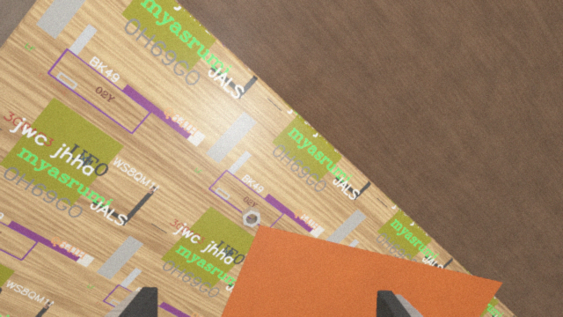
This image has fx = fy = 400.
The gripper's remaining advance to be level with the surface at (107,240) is 0.240 m.
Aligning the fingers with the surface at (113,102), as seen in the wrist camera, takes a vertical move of 0.076 m up.
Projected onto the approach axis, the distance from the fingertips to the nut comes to 0.255 m.
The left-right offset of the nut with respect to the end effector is 0.019 m left.
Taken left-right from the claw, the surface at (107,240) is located 0.147 m left.
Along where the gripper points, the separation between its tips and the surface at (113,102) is 0.201 m.
